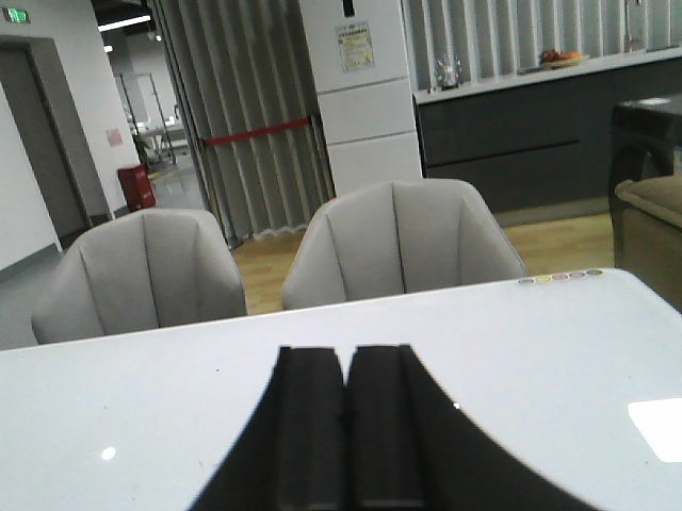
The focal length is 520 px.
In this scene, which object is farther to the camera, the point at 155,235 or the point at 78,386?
the point at 155,235

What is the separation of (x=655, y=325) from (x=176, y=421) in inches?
25.76

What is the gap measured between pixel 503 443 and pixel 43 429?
2.031 feet

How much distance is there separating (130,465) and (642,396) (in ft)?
1.946

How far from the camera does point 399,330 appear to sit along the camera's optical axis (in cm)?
82.3

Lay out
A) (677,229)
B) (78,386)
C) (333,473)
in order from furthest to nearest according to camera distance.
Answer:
(677,229) > (78,386) > (333,473)

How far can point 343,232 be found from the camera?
3.640 feet

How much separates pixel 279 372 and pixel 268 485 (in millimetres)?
30

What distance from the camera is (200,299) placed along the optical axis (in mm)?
1242

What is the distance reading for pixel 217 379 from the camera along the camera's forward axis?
0.782m

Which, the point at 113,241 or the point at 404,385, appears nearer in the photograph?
the point at 404,385

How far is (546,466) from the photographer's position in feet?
1.688

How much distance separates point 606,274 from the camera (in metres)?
0.877

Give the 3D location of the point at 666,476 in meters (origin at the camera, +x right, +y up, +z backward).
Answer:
(0.298, -0.211, -0.478)

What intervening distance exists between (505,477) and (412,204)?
1032 millimetres

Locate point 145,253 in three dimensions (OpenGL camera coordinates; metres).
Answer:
(-0.471, -0.026, -1.291)

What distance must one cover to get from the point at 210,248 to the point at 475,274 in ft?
1.958

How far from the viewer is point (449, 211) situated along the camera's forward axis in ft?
3.454

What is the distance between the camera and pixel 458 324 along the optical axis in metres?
0.808

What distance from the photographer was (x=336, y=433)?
0.091 meters

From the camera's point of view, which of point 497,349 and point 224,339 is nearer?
point 497,349

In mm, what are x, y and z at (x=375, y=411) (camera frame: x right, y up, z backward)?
(7, -31, -97)

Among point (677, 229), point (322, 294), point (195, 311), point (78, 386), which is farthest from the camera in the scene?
point (677, 229)
